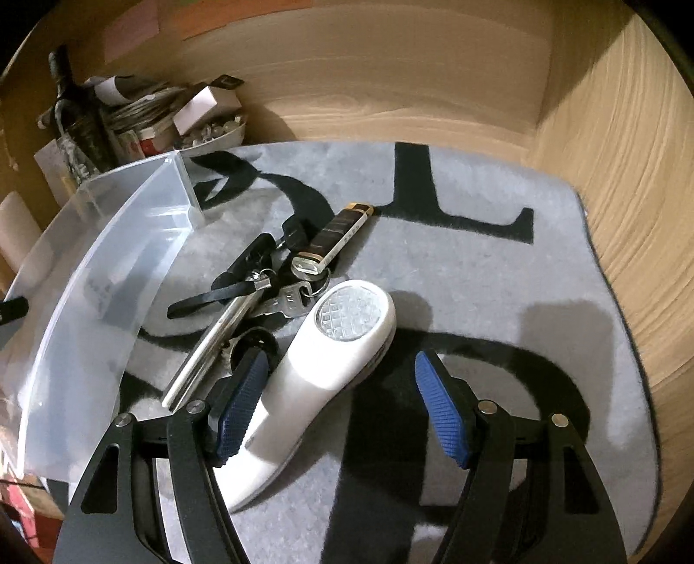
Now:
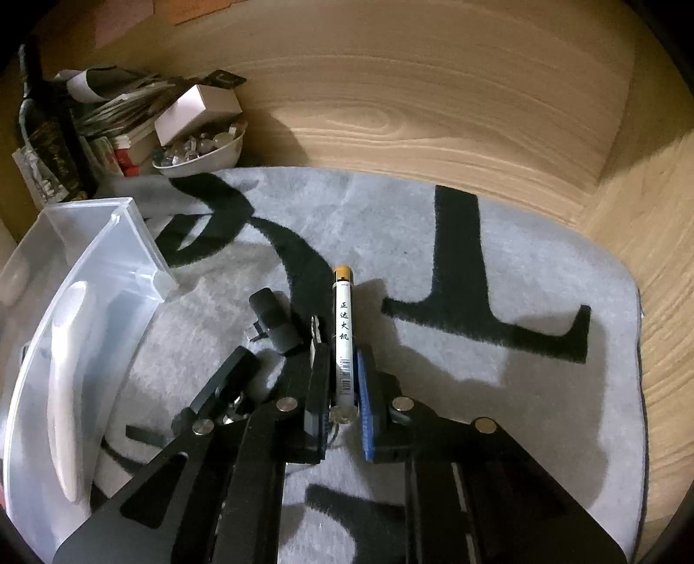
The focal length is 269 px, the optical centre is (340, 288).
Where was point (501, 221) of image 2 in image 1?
[446, 158]
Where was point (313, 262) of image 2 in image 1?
[308, 192]
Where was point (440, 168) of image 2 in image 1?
[399, 132]
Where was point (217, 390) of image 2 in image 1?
[247, 257]
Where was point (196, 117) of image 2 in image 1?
[209, 110]
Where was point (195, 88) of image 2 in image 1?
[207, 88]
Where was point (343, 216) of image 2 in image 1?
[326, 165]
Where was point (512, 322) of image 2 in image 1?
[458, 215]
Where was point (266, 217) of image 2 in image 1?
[270, 172]
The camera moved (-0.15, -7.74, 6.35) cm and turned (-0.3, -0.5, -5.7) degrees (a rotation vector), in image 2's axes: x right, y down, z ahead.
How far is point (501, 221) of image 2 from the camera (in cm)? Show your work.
In image 1: (446, 158)
Lens distortion: too large to triangulate
Estimated depth ≈ 19.9 cm
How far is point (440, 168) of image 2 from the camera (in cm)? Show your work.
In image 1: (399, 132)
Lens distortion: too large to triangulate
Estimated depth ≈ 26.2 cm
